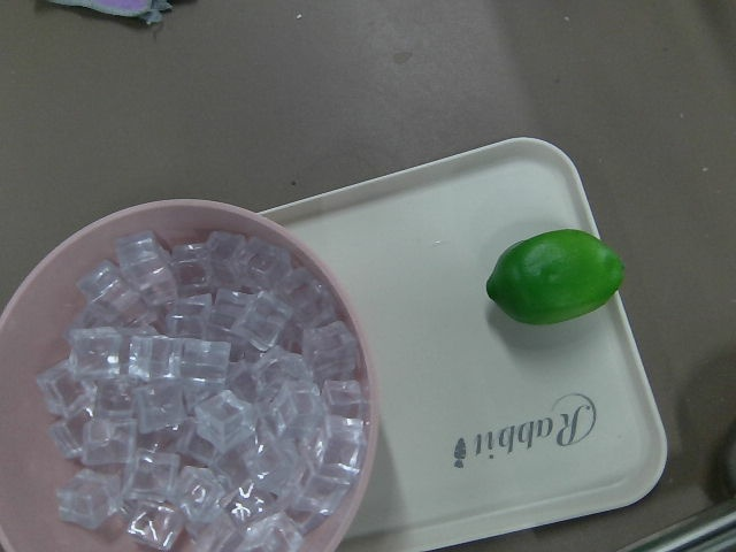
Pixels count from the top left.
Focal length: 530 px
> How do the spot at pixel <390, 137> and the spot at pixel <153, 444> compare, which is closer to the camera?
the spot at pixel <153, 444>
> What's the z-distance of the spot at pixel <179, 99> from the camera? Roughly is fine.
15 inches
> Could you estimate how far the spot at pixel <715, 158> is from the camera? Roughly is fine.
13 inches
> What's farther from the viewpoint: the spot at pixel <28, 31> or the spot at pixel <416, 158>?
the spot at pixel <28, 31>
